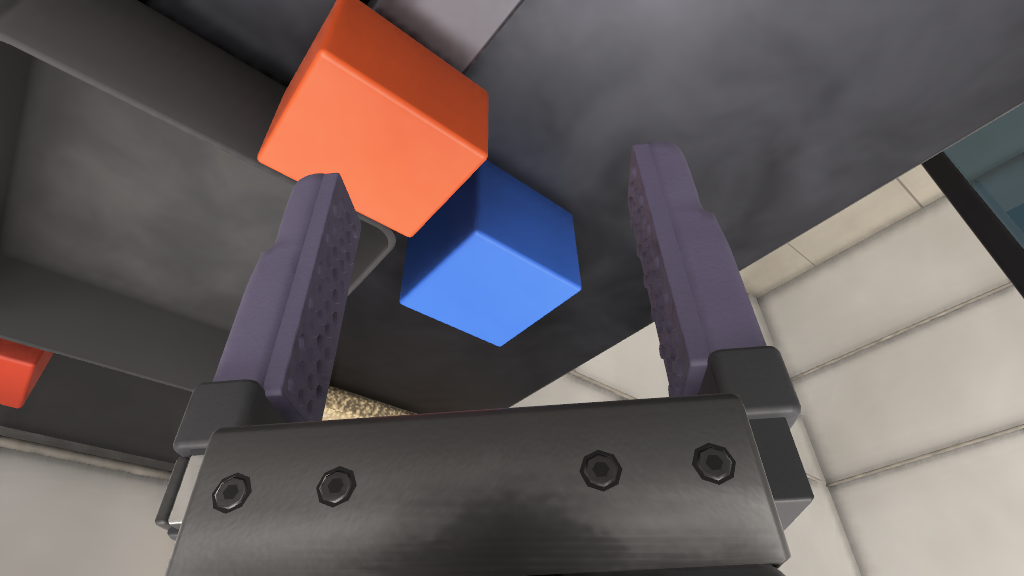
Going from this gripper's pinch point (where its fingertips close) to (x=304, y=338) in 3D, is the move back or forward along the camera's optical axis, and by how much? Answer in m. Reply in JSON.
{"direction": "back", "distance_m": 0.031}

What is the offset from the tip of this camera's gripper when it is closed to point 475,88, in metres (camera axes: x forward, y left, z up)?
(0.077, 0.008, 0.050)

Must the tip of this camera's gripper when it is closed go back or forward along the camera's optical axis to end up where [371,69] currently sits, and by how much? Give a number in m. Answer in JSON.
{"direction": "forward", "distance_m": 0.039}

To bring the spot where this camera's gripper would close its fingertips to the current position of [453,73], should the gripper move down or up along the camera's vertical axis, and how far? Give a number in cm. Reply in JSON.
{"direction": "up", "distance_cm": 5.3}

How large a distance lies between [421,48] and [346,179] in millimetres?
52

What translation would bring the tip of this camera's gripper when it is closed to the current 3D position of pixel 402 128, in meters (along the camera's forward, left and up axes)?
(0.048, 0.029, 0.027)

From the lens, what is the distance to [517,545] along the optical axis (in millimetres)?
61

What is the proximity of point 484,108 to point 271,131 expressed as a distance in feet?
0.236

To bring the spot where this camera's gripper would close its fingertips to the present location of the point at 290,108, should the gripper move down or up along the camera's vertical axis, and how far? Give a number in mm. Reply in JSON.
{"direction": "up", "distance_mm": 31}

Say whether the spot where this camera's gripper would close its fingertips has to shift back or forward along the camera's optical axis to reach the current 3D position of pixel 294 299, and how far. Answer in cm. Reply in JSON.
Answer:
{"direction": "back", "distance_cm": 2.7}

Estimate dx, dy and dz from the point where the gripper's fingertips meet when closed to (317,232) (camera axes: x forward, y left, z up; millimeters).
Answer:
(-17, 33, -12)

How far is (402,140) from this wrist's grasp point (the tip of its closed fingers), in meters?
0.064

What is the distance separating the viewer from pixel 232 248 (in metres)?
0.293

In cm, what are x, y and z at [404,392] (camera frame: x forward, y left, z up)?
(42.0, 8.0, -7.8)

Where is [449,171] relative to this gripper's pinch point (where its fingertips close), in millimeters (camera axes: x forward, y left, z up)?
(62, 16, 16)

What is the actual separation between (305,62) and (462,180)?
0.062 metres

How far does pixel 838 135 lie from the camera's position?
0.250 m

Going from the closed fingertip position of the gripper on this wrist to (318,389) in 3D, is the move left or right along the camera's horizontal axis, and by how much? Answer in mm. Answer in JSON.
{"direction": "left", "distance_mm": 30}

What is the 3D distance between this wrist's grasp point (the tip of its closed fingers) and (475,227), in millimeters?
96

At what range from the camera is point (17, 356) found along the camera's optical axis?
0.287 meters
